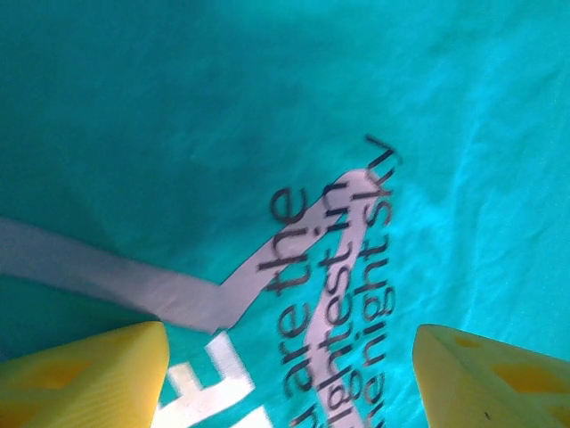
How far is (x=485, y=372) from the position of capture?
66mm

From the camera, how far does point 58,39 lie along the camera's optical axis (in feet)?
0.24

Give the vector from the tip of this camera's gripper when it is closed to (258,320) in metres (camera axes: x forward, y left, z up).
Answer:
(0.020, 0.010, -0.001)

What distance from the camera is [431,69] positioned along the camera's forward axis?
0.479 feet

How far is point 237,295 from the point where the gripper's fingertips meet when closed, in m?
0.02

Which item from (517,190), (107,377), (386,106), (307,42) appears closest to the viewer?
(107,377)

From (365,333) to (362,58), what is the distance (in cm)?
10.7

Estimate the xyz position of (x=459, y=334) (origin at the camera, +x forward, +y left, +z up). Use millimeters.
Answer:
(82, -42, -29)

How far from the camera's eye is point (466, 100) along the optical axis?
0.533 feet

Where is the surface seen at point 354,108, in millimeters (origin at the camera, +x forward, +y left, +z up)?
(125, -25, 38)

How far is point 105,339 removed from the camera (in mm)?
79

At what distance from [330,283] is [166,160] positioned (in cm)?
7.3

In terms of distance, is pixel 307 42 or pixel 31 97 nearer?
pixel 31 97

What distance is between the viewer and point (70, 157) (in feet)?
0.26

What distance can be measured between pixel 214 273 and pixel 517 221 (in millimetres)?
193

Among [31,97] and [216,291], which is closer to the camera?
[31,97]

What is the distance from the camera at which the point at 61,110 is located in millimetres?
77

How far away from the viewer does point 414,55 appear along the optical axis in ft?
0.46

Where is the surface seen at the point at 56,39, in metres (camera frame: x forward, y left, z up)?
(0.074, 0.050, 0.038)

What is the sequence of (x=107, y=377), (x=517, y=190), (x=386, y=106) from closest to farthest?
(x=107, y=377) → (x=386, y=106) → (x=517, y=190)

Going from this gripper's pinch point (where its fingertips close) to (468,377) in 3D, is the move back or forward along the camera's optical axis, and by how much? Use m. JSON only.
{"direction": "back", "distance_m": 0.027}

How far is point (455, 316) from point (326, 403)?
88 mm

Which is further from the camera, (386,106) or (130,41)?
(386,106)

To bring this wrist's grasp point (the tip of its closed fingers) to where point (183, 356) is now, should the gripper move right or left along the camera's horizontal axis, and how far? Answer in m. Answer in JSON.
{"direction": "left", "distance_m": 0.030}

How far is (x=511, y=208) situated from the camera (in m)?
0.20

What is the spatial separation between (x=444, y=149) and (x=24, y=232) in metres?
0.16

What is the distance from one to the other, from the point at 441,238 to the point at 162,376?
13.3 centimetres
